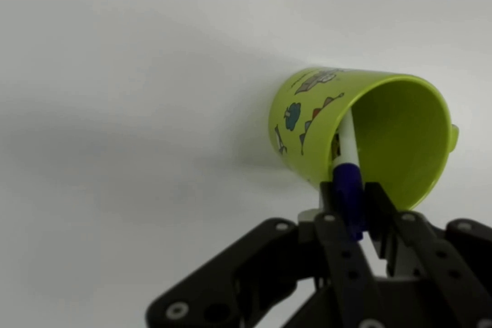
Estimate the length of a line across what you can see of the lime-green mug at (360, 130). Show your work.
True size ≈ 11.6 cm
Edge pixels: (271, 107), (448, 153)
Size in pixels = sqrt((448 - 271)^2 + (153 - 107)^2) = 183 px
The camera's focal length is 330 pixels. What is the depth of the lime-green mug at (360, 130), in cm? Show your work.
Depth = focal length * true size / size in pixels = 330 * 11.6 / 183 = 20.9 cm
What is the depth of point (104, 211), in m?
0.221
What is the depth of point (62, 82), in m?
0.190
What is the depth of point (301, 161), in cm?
19.2
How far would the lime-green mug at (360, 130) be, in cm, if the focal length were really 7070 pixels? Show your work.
Depth = focal length * true size / size in pixels = 7070 * 11.6 / 183 = 448.2 cm
